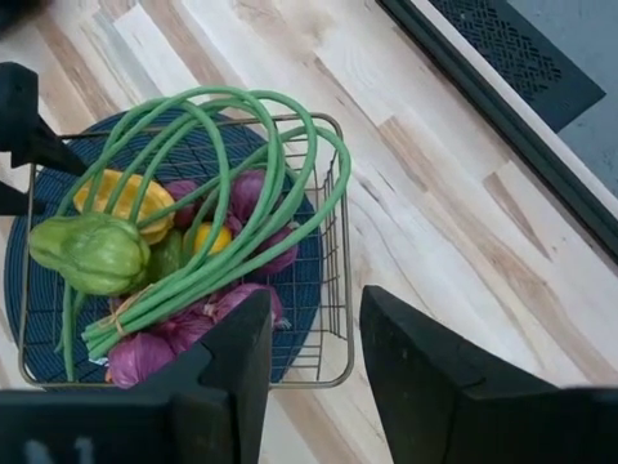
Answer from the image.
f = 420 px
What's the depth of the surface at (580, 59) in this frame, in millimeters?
1334mm
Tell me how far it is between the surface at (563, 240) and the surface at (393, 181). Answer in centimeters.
17.8cm
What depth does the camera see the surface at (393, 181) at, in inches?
18.3in
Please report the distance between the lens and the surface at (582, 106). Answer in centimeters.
74.1cm
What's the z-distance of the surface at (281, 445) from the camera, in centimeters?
42.6cm
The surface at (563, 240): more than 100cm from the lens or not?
nope
